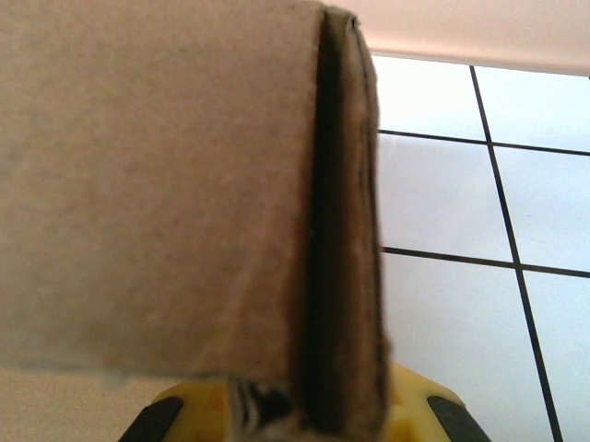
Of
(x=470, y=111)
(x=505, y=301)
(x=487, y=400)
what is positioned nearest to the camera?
(x=487, y=400)

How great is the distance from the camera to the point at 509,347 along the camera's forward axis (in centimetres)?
18.0

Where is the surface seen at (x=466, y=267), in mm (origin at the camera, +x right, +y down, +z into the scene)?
(97, 24, 205)

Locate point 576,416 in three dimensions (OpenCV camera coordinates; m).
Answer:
(0.127, 0.087, 0.163)

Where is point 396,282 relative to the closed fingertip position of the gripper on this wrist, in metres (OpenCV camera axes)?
(0.054, -0.003, 0.106)

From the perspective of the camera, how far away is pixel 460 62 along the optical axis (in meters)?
0.322

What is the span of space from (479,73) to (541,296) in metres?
0.205

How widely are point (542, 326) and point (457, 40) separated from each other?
26.5 cm

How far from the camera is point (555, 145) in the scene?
26.1cm

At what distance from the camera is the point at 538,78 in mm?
305

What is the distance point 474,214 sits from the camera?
8.89 inches

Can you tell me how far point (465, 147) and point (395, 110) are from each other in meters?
0.059

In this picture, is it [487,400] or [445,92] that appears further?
[445,92]

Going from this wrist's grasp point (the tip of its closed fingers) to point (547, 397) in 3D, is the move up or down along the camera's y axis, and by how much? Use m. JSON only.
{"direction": "down", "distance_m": 0.046}

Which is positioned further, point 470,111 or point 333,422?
point 470,111

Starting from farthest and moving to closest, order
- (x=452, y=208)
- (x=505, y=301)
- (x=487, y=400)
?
(x=452, y=208) → (x=505, y=301) → (x=487, y=400)

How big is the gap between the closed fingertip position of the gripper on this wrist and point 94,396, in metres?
0.125

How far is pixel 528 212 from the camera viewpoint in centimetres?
22.7

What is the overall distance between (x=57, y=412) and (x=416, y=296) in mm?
180

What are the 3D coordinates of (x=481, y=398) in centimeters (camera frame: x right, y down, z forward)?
(8.6, 8.0, 16.7)

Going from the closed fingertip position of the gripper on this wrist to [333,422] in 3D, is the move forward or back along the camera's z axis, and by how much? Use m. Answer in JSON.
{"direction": "back", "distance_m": 0.037}

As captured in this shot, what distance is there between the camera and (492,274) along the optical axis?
0.202m

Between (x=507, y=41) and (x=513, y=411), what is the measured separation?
12.36 inches

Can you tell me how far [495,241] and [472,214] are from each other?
0.071ft

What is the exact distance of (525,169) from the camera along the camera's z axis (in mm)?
247

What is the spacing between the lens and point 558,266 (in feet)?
0.675

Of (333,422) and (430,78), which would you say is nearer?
(333,422)
